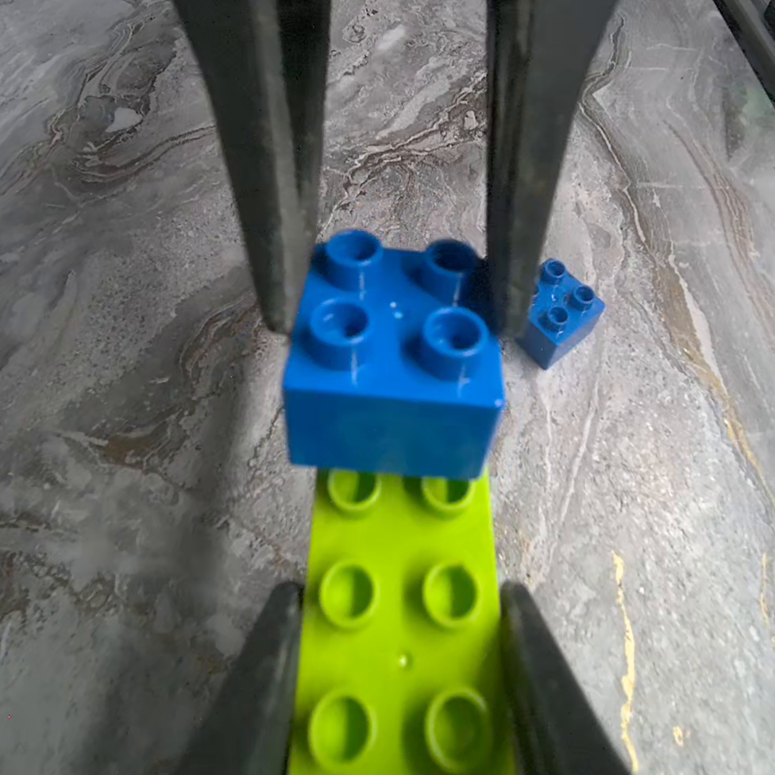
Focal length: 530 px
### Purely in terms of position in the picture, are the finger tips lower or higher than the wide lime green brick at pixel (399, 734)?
Higher.

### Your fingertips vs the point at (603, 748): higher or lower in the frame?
Higher.

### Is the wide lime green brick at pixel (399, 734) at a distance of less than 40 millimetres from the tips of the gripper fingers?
Yes.

